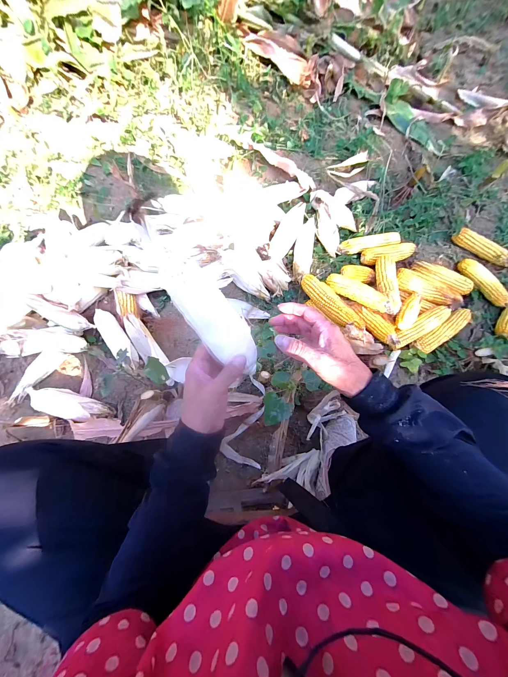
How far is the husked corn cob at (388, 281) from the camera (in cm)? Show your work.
Opposite edges: (383, 254), (392, 314)
True size ≈ 18.2 cm
Size in the image = sqrt((392 - 383)^2 + (314 - 254)^2) = 61 px
Focal length ≈ 250 px
Depth = focal length * true size / size in the image = 250 * 18.2 / 61 = 74.6 cm
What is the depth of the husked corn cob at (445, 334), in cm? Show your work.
Opposite edges: (419, 350), (470, 311)
True size ≈ 19.0 cm
Size in the image = sqrt((470 - 419)^2 + (350 - 311)^2) = 64 px
Depth = focal length * true size / size in the image = 250 * 19.0 / 64 = 74.2 cm
